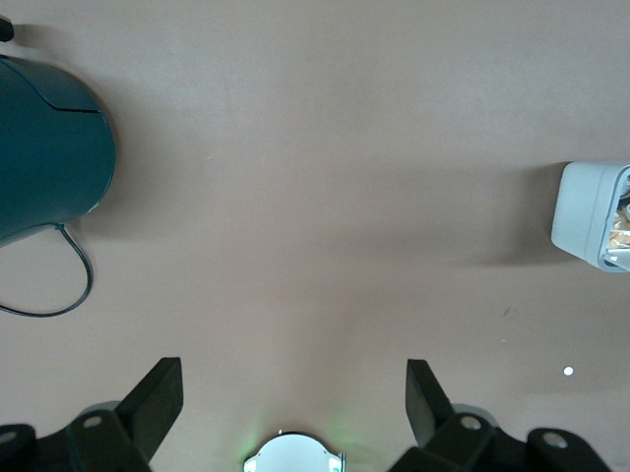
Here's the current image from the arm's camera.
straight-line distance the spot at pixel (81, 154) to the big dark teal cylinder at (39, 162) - 7.7 cm
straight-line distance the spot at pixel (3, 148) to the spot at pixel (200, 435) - 58.7 cm
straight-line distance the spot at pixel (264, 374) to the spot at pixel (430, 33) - 61.5 cm
